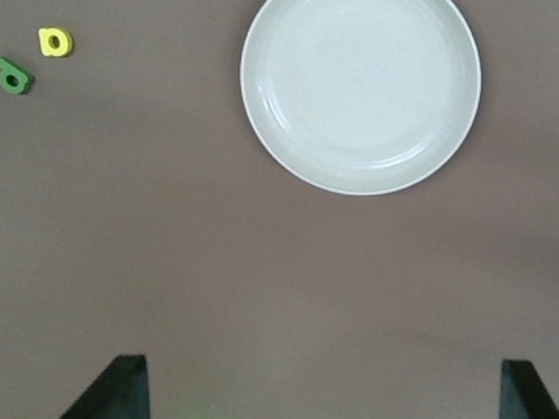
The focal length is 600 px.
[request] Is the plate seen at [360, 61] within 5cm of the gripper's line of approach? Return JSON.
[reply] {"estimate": false}
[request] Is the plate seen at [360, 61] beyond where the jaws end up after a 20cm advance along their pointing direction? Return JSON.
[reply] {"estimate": true}
